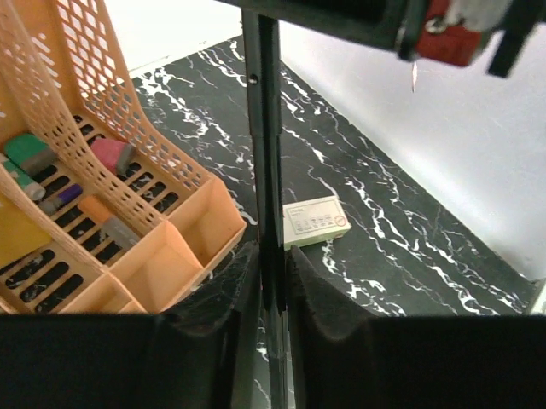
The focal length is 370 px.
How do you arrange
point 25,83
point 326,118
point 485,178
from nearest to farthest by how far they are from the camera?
point 25,83 → point 485,178 → point 326,118

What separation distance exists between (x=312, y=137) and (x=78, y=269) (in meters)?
0.413

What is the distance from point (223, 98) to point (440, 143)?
37.4 cm

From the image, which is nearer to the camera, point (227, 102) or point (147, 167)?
point (147, 167)

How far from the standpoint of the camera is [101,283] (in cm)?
36.7

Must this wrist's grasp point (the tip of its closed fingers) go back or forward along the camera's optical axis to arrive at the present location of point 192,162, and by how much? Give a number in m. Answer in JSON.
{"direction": "forward", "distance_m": 0.306}

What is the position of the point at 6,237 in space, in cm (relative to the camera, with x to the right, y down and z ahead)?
(-30.0, 3.7, 41.4)

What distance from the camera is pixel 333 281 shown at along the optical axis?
1.697 feet

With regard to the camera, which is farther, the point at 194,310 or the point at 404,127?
the point at 404,127

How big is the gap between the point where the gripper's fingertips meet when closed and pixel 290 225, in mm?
357

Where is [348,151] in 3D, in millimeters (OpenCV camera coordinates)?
(133, -94, 649)

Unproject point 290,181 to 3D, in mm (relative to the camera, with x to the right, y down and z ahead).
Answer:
(28, -36, 585)

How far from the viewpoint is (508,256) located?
61.3 centimetres

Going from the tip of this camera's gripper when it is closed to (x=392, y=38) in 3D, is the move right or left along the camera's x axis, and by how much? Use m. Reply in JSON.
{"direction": "right", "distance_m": 0.019}

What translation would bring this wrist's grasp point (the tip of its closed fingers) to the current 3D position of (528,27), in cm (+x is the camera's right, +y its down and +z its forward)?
(3.5, -4.3, -10.1)

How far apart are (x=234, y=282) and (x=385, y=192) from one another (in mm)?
559

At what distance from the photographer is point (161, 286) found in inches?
17.04

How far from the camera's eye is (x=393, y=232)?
585 mm

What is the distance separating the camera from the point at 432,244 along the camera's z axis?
1.942 ft

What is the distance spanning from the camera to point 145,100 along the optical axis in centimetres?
59.6

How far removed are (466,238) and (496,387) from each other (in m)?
0.664

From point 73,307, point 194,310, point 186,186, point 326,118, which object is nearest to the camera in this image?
point 194,310

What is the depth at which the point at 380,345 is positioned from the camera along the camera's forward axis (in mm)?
32

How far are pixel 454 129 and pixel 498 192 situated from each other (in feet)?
0.414

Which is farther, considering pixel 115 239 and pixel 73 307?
pixel 115 239

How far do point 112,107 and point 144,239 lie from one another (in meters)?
0.208

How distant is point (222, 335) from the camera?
61 mm
